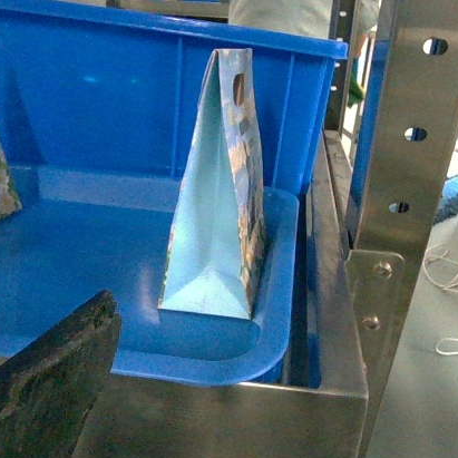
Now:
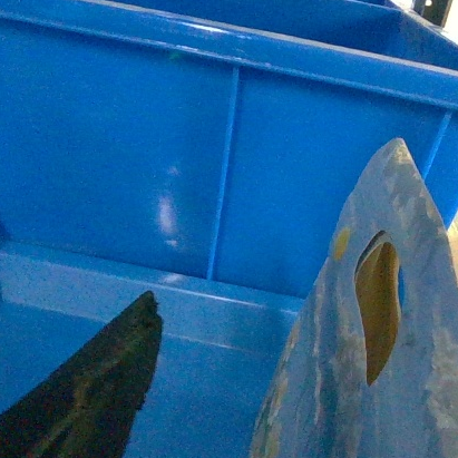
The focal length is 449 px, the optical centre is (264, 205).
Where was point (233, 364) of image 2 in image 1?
hidden
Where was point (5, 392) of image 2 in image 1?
[49, 229]
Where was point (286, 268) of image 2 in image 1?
hidden
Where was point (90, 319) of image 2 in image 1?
[97, 207]
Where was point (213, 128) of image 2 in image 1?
[169, 73]
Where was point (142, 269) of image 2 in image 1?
[129, 173]
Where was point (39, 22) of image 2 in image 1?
[75, 18]
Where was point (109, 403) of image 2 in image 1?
on the gripper
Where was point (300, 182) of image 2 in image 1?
hidden
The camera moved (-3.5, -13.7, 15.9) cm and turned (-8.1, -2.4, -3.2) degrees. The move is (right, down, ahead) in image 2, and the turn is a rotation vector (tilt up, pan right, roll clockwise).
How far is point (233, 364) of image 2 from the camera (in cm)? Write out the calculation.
Same point in image 1: hidden, so can't triangulate
Estimated depth ≈ 25.8 cm
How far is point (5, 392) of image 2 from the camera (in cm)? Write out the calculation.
Same point in image 1: (49, 229)
Lens distortion: small
Without the rotation = (49, 229) rotated by (8.1, 2.4, 3.2) degrees = (72, 154)
Shift in y = 154 - 392 = -238 px
Pixels from centre = 154 - 205 = -51 px
Depth = (focal length × move down - pixels from centre × move ahead) / shift = (449 × (-13.7) - (-51) × 15.9) / (-238) = (-6151.3 - (-810.9)) / (-238) = -5340.4 / (-238) = 22.4 cm
